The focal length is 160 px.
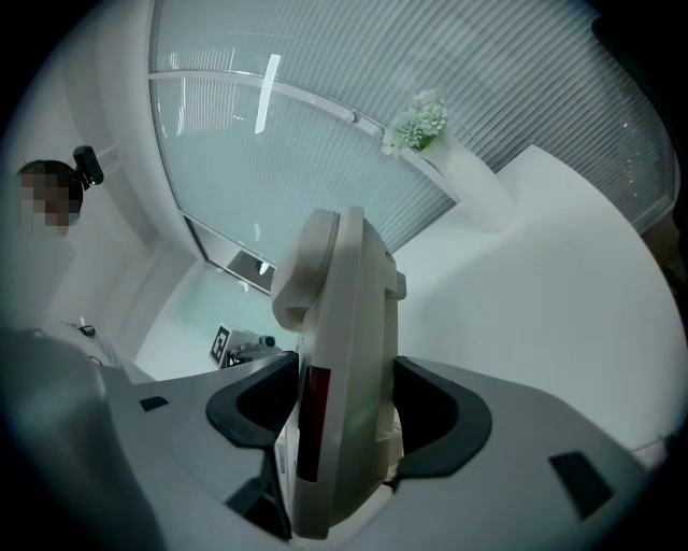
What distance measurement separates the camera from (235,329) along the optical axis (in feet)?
0.69

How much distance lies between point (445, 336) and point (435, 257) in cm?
22.1

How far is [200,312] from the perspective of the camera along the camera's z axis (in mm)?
1464

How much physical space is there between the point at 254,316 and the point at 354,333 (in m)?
2.03

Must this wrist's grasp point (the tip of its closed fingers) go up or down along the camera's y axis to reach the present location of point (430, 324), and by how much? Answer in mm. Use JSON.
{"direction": "down", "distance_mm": 55}

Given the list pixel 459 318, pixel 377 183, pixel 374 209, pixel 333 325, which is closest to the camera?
pixel 333 325

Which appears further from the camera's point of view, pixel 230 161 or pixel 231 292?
pixel 231 292

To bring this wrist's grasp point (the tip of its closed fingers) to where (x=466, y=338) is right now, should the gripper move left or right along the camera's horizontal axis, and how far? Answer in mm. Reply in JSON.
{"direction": "right", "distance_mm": 213}

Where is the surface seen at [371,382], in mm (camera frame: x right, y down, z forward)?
(15, 58, 78)

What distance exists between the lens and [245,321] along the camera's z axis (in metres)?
1.67

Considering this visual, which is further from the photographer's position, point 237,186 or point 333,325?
point 237,186

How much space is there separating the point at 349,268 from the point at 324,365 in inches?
1.98

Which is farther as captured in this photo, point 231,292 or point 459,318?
point 231,292

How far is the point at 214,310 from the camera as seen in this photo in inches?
61.16

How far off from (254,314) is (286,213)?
1492 millimetres

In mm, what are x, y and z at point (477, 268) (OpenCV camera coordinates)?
(261, -12, 266)

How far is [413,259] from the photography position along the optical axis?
0.51 metres

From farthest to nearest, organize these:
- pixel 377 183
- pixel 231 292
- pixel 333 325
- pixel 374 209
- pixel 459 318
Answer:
1. pixel 231 292
2. pixel 374 209
3. pixel 377 183
4. pixel 459 318
5. pixel 333 325

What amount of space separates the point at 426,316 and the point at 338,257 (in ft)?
1.09

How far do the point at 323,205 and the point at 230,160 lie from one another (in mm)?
502

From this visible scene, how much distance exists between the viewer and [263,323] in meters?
1.76

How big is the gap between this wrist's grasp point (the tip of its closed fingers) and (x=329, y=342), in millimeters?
38

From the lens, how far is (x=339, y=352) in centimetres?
7.2

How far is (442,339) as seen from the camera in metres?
0.27

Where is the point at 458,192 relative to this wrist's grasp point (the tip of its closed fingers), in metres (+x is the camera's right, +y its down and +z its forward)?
(0.217, -0.205, 0.138)

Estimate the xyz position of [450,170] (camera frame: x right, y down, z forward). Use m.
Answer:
(0.176, -0.173, 0.213)

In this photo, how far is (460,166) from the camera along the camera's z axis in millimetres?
202
